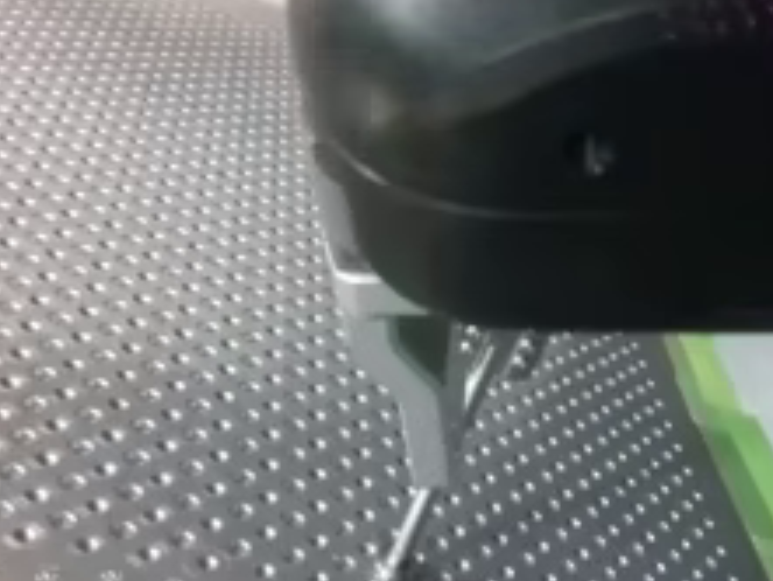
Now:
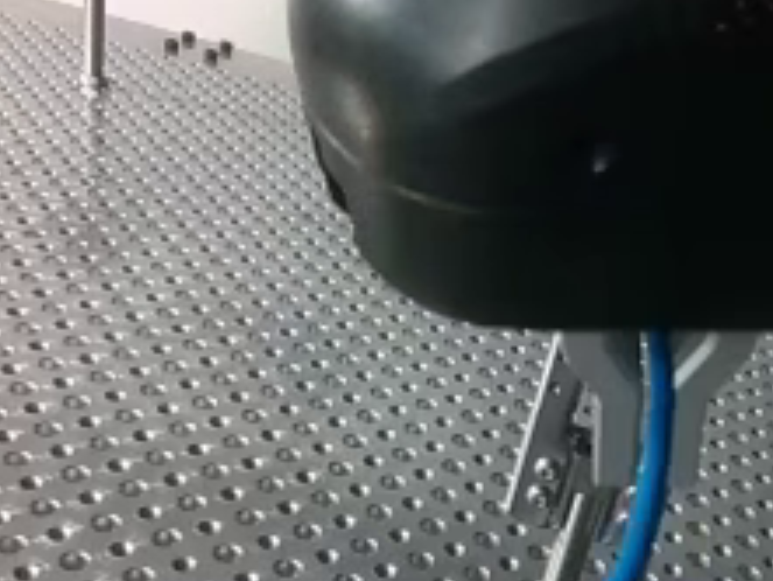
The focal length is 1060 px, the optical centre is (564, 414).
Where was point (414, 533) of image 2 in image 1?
[283, 378]
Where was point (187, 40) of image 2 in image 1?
out of view
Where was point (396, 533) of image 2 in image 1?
[269, 378]
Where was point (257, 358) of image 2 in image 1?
[104, 232]
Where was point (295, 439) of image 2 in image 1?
[164, 303]
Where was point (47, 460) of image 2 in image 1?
out of view
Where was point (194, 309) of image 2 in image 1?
[28, 185]
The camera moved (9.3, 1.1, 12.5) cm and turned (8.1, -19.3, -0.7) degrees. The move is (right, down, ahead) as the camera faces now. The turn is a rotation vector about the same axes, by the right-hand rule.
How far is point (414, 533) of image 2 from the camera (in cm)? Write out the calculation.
Match in image 1: (283, 378)
Lens distortion: small
With the camera's turn undone = (283, 378) rotated by (-8.1, 19.3, 0.7) degrees = (646, 527)
Shift in x = 646 - 414 = 232 px
Pixels from centre = 646 - 564 = 82 px
Depth = (focal length * move right - pixels from centre * move ahead) / shift = (1060 * 9.3 - 82 * 12.5) / 232 = (9858 - 1025) / 232 = 8833 / 232 = 38.1 cm
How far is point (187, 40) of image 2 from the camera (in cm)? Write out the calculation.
Match in image 1: out of view, so can't triangulate
Depth ~ 81.4 cm
